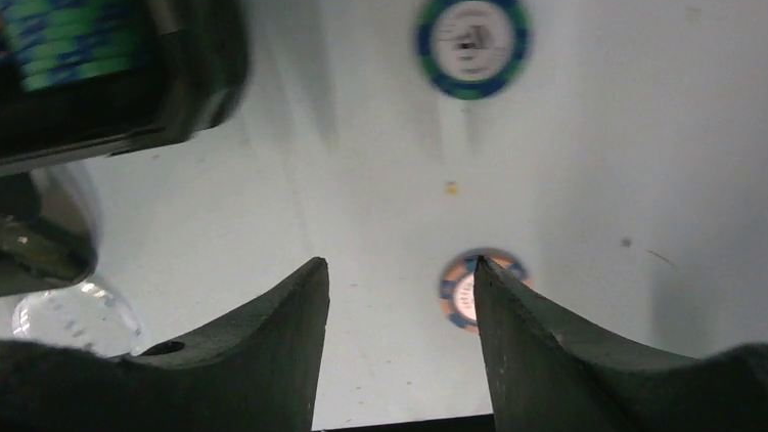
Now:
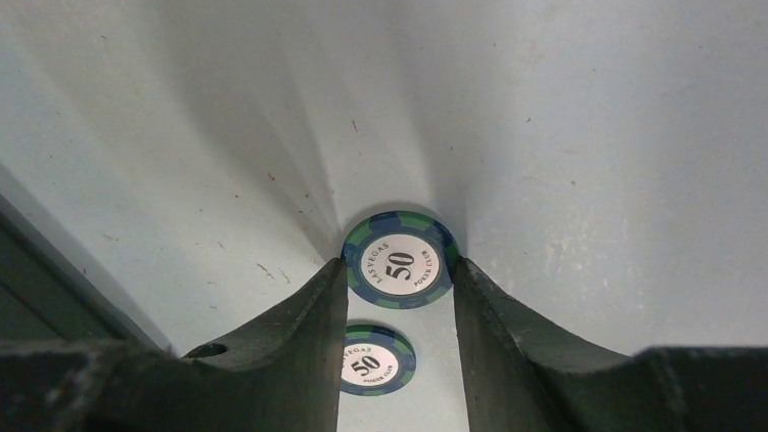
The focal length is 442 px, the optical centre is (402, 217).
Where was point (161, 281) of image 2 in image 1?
out of view
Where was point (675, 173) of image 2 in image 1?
out of view
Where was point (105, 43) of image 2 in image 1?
out of view
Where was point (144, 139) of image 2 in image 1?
out of view
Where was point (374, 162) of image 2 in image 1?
out of view
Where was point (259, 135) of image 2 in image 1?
out of view
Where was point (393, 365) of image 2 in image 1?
[502, 50]
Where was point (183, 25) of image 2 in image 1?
out of view
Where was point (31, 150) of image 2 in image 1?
out of view
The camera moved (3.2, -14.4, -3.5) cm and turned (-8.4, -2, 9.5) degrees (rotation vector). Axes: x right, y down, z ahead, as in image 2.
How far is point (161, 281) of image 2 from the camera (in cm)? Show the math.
In image 1: out of view, so can't triangulate
Estimated depth ≈ 15.5 cm
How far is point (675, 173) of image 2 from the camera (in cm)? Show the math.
In image 1: out of view, so can't triangulate
Estimated depth ≈ 13.1 cm
